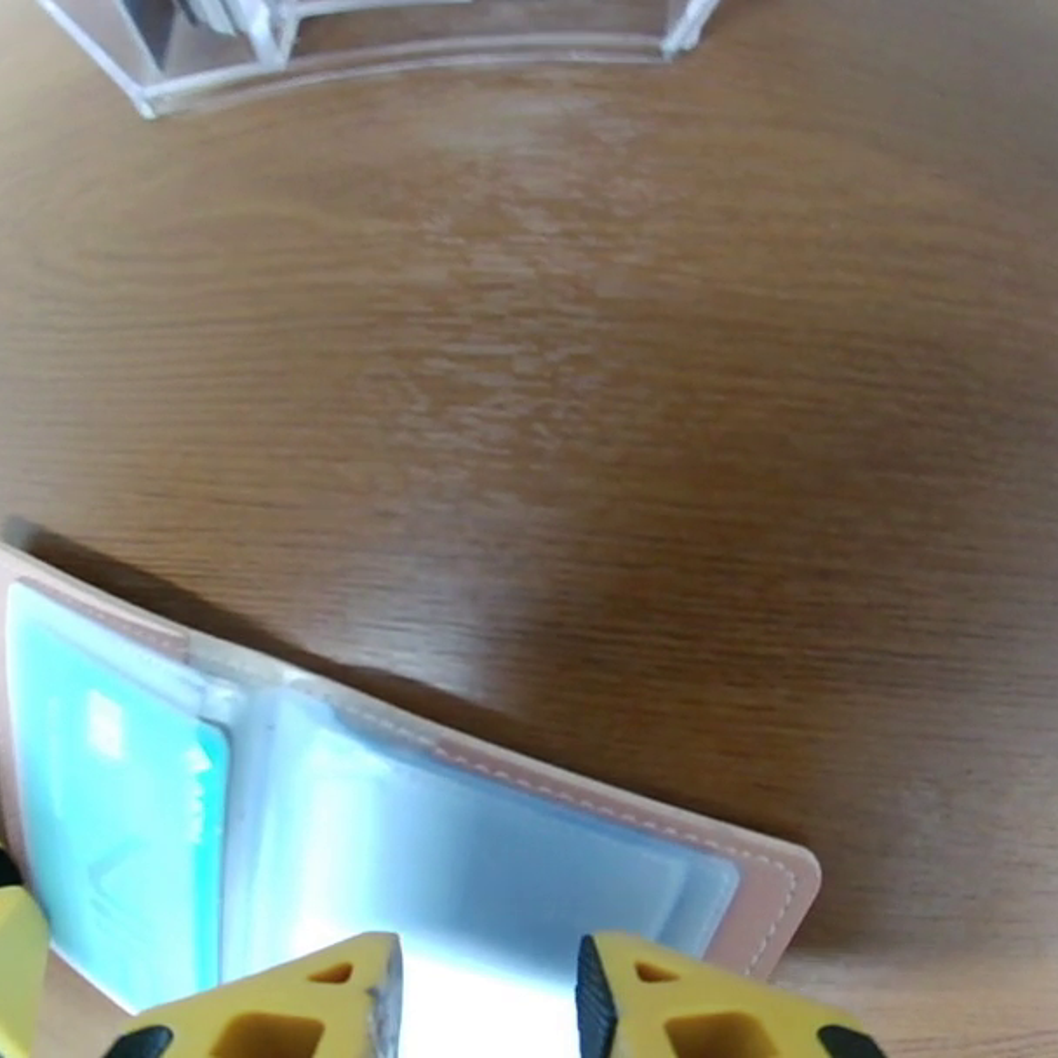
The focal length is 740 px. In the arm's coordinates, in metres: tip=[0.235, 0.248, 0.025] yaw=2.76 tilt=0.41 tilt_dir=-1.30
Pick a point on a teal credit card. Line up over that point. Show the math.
Teal credit card: at (120, 766)
Where the gripper would land: (557, 888)
Error right in the picture ≈ -0.079 m
Error up in the picture ≈ 0.010 m
Picture right, in the arm's axes = (cos(yaw), sin(yaw)) = (cos(2.76), sin(2.76)) = (-0.928, 0.372)
Picture up, in the arm's axes = (-sin(yaw), cos(yaw)) = (-0.372, -0.928)
Move = error right * picture right + error up * picture up = -0.079 * (-0.928, 0.372) + 0.010 * (-0.372, -0.928) = (0.070, -0.039) m
New position = tip + move = (0.235, 0.248) + (0.070, -0.039) = (0.305, 0.209) m
Length of the move = sqrt(0.070^2 + (-0.039)^2) = 0.080 m
Lined up to begin with (within 0.02 m)? 0.080 >= 0.02, so no
